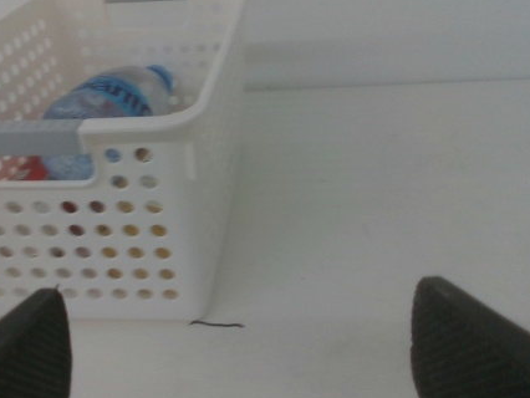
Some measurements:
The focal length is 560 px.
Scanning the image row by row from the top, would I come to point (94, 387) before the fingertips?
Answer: no
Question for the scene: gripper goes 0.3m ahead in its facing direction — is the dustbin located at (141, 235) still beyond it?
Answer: no
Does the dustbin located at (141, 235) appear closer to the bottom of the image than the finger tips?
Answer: no
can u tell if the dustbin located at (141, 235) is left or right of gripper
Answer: left
